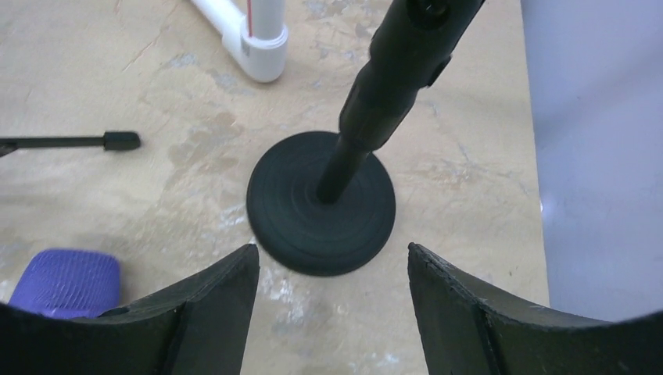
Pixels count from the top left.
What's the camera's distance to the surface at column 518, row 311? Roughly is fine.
7 centimetres.
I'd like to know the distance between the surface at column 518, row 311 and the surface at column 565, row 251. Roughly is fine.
28 centimetres.
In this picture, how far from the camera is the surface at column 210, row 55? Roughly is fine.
28 centimetres.
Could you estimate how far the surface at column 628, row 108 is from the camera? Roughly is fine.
28 centimetres.
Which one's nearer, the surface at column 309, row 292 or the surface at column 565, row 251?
The surface at column 309, row 292.
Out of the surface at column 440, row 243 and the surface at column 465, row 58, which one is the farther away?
The surface at column 465, row 58.
